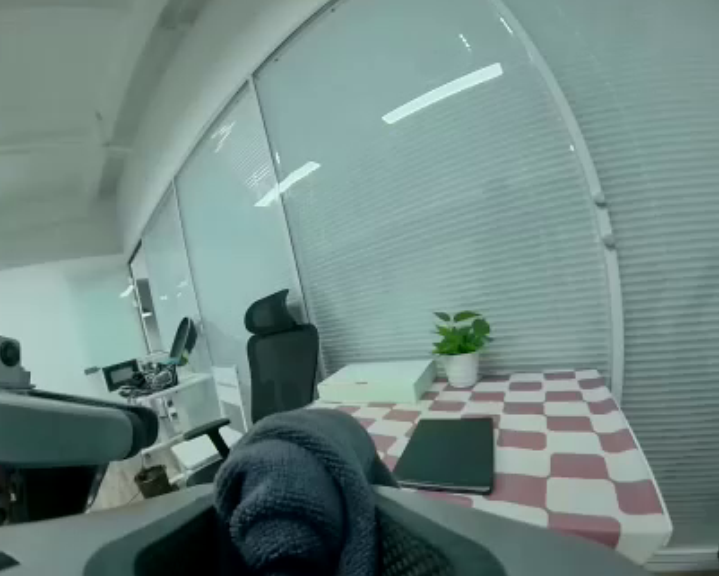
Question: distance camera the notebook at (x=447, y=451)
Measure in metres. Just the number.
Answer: 0.404

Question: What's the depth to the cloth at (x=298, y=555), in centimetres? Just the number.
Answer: 5.1

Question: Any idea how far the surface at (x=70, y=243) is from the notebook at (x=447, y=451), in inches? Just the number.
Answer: 173.3

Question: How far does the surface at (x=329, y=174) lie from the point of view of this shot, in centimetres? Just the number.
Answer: 113.0

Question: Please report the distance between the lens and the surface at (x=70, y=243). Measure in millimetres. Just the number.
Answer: 2346

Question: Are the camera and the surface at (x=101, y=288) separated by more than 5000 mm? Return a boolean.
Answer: false

